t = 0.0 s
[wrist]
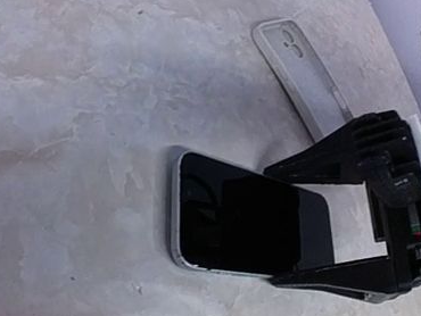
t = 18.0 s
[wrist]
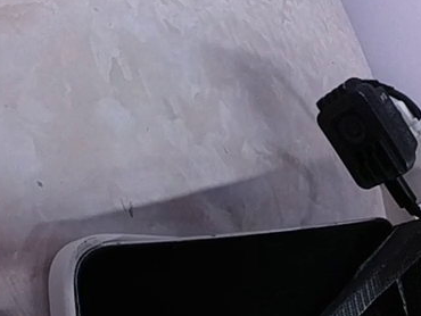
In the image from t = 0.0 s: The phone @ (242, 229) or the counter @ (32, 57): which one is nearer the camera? It's the counter.
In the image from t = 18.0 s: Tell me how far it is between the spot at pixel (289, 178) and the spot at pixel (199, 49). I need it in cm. Somewhere around 9.8 cm.
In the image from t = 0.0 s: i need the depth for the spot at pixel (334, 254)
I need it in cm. I'd say 31.1 cm.
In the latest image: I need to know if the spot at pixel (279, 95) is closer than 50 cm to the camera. yes
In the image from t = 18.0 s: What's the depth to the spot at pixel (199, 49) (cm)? Approximately 21.7 cm.
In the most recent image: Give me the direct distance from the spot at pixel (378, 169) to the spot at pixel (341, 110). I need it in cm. About 3.4 cm apart.
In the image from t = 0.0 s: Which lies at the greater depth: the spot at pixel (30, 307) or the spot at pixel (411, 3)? The spot at pixel (411, 3) is deeper.
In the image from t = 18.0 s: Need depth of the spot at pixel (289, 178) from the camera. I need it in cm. 25.1 cm from the camera.
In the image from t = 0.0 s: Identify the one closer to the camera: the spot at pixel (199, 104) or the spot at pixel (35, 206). That would be the spot at pixel (35, 206).
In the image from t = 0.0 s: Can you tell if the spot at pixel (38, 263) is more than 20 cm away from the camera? no
